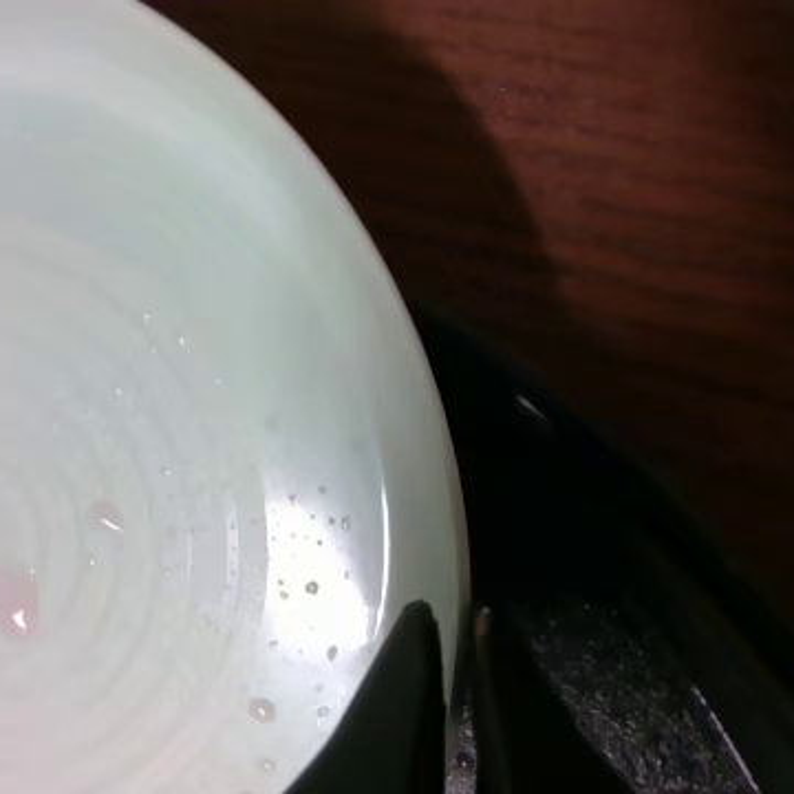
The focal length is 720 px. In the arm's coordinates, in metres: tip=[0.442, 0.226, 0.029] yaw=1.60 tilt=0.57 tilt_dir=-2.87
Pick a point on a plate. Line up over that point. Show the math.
Plate: at (25, 420)
Going straight down, the gripper lands at: (464, 609)
Error right in the image ≈ -0.079 m
Error up in the image ≈ 0.034 m
Image right, in the arm's axes = (cos(yaw), sin(yaw)) = (cos(1.60), sin(1.60)) = (-0.029, 1.000)
Image up, in the arm's axes = (-sin(yaw), cos(yaw)) = (-1.000, -0.029)
Move = error right × image right + error up × image up = -0.079 × (-0.029, 1.000) + 0.034 × (-1.000, -0.029) = (-0.032, -0.080) m
Target = tip + move = (0.442, 0.226) + (-0.032, -0.080) = (0.410, 0.146) m
Length of the move = √((-0.032)² + (-0.080)²) = 0.086 m
Already lined up (within 0.02 m)? 0.086 ≥ 0.02, so no
